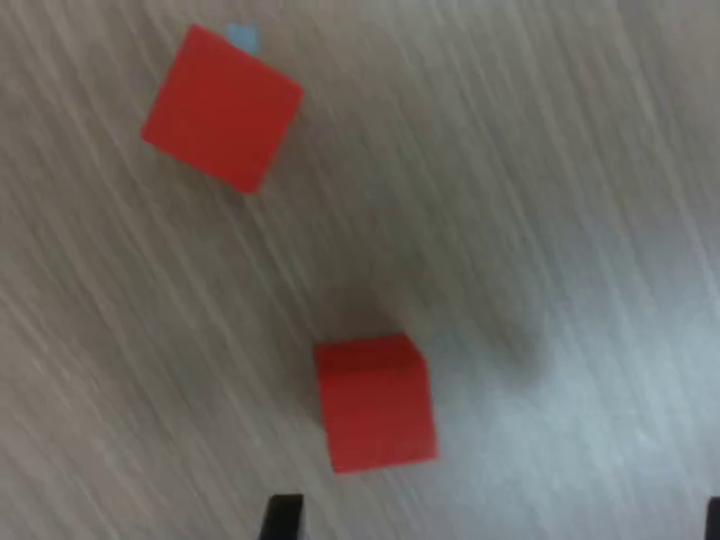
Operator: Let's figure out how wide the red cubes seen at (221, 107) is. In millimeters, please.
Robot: The estimated width of the red cubes seen at (221, 107) is 25 mm.
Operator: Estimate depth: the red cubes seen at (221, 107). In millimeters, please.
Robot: The red cubes seen at (221, 107) appears at a camera distance of 141 mm.
